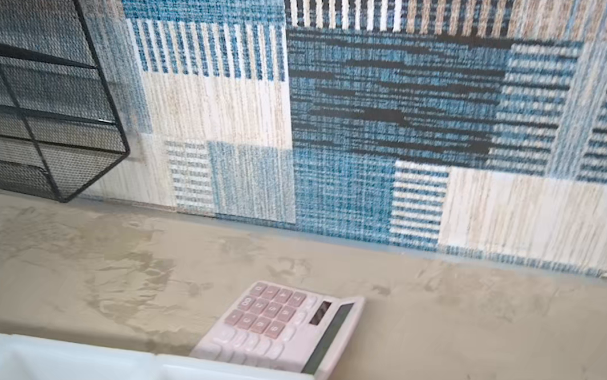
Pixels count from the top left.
Input: What is the distance between the camera and point [391, 239]? In cm, please. Roughly is fine. Number only.
Output: 54
Input: Depth estimate for point [148, 3], please. In cm, please. Roughly is fine. Number only.
Output: 51
Input: Distance from point [266, 307] to point [185, 220]? In cm, please. Roughly is fine. Number only.
Output: 23
Input: If I'm looking through this camera, how far away is point [86, 335]? In cm, please. Roughly is fine. Number only.
Output: 42
Input: Next: point [185, 220] or point [428, 108], which is closer to the camera?
Output: point [428, 108]
